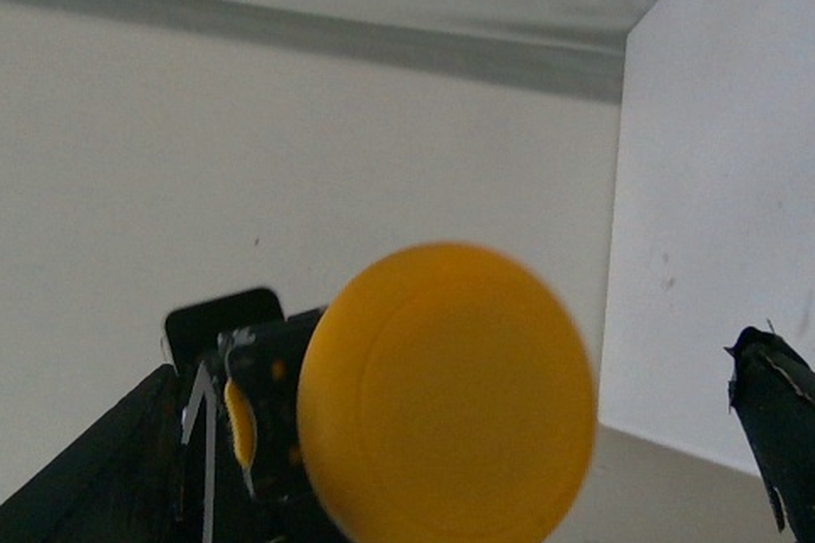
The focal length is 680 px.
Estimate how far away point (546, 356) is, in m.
0.08
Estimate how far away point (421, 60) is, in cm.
84.2
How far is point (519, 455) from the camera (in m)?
0.08
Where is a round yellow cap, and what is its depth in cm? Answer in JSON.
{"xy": [443, 401], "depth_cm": 8.0}
